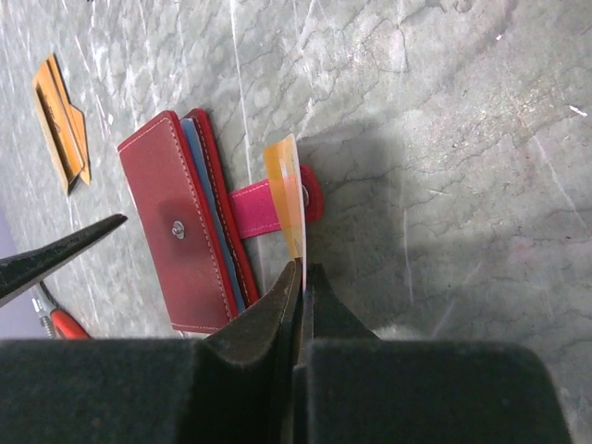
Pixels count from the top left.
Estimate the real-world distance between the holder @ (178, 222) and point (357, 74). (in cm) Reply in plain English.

~10.9cm

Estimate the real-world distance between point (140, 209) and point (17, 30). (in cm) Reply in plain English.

~26.3cm

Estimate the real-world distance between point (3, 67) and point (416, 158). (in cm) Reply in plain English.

~47.1cm

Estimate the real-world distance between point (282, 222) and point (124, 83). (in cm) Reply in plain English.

~14.8cm

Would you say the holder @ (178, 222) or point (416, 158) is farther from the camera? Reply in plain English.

The holder @ (178, 222), it's more distant.

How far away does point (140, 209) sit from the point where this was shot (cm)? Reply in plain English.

It's about 21.5cm away.

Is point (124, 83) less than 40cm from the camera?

yep

